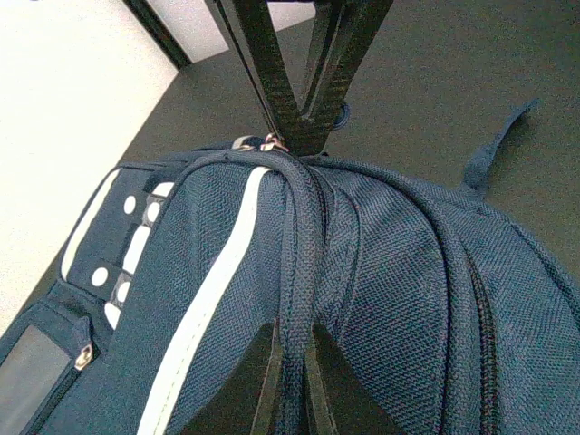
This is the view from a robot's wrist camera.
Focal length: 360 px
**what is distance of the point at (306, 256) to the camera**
3.7 inches.

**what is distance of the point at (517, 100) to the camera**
12.4 inches.

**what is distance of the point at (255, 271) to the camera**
4.3 inches.

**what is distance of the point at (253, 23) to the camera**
4.4 inches.

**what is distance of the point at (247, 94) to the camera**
22.4 inches.

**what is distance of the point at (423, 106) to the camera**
14.4 inches.

